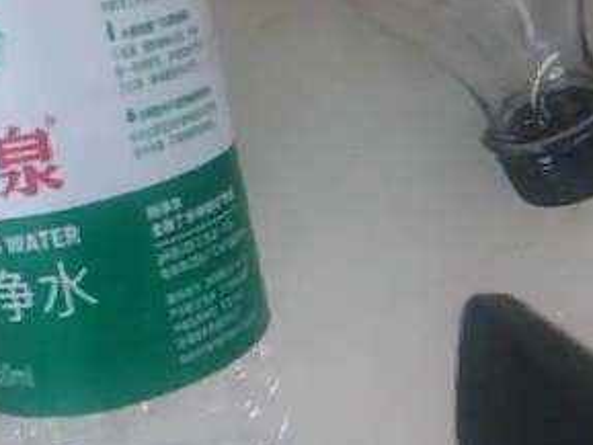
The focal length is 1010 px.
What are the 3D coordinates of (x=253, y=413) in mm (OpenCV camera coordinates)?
(-8, 35, 188)

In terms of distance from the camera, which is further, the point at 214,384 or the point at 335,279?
the point at 335,279

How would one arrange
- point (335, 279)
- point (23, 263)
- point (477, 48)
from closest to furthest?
point (23, 263), point (477, 48), point (335, 279)

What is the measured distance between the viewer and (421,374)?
272 mm

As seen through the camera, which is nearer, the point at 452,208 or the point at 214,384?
the point at 214,384

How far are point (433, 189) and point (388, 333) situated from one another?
39mm

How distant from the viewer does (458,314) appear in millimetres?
272

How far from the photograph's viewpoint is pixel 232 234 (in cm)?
17.8

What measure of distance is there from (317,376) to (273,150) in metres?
0.06

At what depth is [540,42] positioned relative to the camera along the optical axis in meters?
0.21

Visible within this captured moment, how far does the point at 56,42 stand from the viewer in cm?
15.2

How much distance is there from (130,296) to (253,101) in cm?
8.8

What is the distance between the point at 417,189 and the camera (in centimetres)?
26.2

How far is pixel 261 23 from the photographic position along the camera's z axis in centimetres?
23.9

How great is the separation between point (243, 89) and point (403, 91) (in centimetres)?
4.2

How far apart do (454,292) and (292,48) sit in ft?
0.26

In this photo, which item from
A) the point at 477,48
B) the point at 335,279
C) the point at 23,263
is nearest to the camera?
the point at 23,263

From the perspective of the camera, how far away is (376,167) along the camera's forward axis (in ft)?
0.84

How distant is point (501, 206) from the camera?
0.891 feet

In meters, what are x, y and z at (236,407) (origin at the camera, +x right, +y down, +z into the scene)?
(-0.011, 0.033, 0.184)

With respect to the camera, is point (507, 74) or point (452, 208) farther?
point (452, 208)

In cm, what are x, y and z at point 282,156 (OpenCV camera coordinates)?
(-0.4, -1.6, 24.7)

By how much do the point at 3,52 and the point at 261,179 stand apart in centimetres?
10.3
